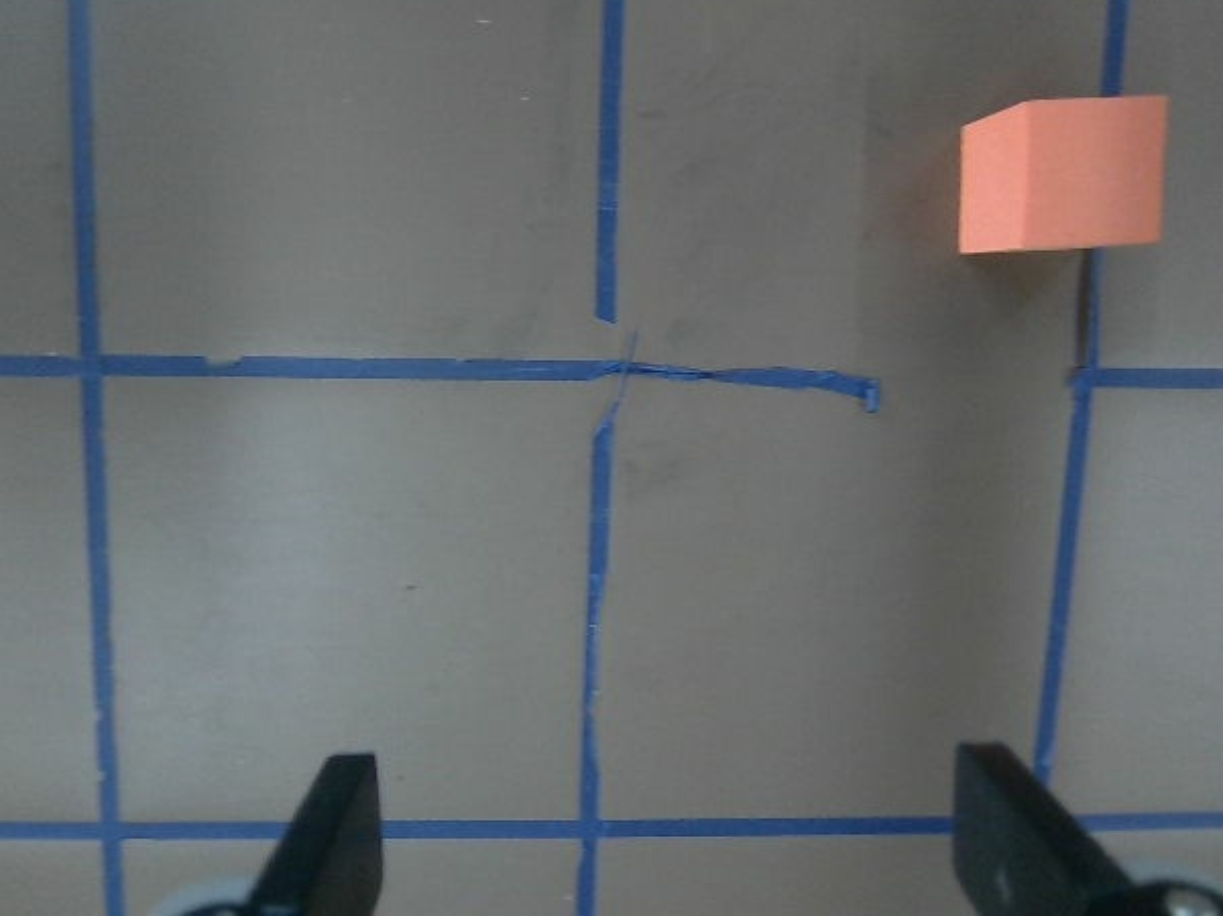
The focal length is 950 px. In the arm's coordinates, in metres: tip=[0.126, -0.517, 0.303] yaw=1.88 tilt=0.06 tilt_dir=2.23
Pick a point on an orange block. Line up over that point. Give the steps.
Orange block: at (1059, 172)
Going straight down, the gripper lands at: (583, 498)
Gap right in the picture ≈ 0.197 m
Gap up in the picture ≈ 0.141 m
Picture right, in the arm's axes = (cos(yaw), sin(yaw)) = (cos(1.88), sin(1.88)) = (-0.304, 0.953)
Picture up, in the arm's axes = (-sin(yaw), cos(yaw)) = (-0.953, -0.304)
Move = gap right * picture right + gap up * picture up = 0.197 * (-0.304, 0.953) + 0.141 * (-0.953, -0.304) = (-0.194, 0.145) m
New position = tip + move = (0.126, -0.517) + (-0.194, 0.145) = (-0.068, -0.372) m
Length of the move = sqrt((-0.194)^2 + 0.145^2) = 0.242 m
Lined up already (within 0.02 m)? 0.242 >= 0.02, so no
